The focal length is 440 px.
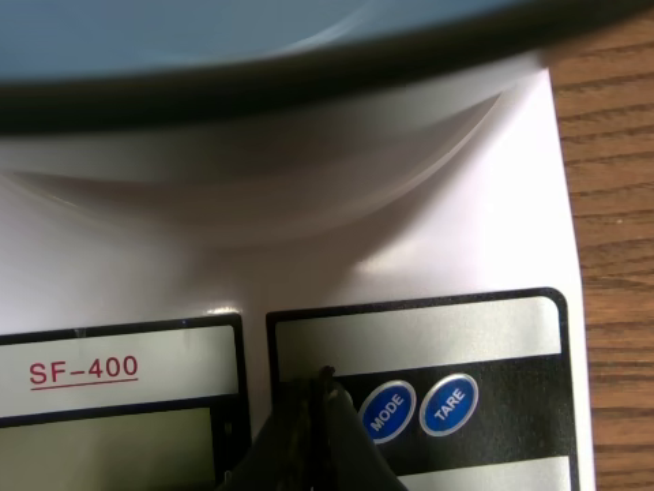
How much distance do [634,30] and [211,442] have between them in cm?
16.7

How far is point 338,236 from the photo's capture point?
9.9 centimetres

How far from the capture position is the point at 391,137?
104 millimetres

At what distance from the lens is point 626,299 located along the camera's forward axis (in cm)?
12.5

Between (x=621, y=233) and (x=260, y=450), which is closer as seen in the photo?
(x=260, y=450)

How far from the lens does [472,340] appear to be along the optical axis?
9.9 centimetres

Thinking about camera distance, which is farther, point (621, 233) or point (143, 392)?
point (621, 233)

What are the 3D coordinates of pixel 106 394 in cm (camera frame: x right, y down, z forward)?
(-4.7, 3.2, 9.3)

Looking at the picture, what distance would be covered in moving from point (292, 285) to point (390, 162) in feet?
0.119

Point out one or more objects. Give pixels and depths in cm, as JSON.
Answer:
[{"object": "display", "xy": [87, 450], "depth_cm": 9.2}, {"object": "MODE button", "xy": [386, 408], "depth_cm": 9.8}]

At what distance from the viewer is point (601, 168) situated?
0.130m

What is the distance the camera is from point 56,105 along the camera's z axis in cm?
10.1

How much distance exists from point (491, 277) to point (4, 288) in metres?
0.105

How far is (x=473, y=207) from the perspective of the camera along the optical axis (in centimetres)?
10.2

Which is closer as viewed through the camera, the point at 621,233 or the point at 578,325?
the point at 578,325

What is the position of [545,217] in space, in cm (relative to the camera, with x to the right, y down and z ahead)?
(5.0, -0.6, 10.3)

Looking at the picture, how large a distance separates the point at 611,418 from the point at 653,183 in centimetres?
6.8

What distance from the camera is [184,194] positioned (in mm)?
100
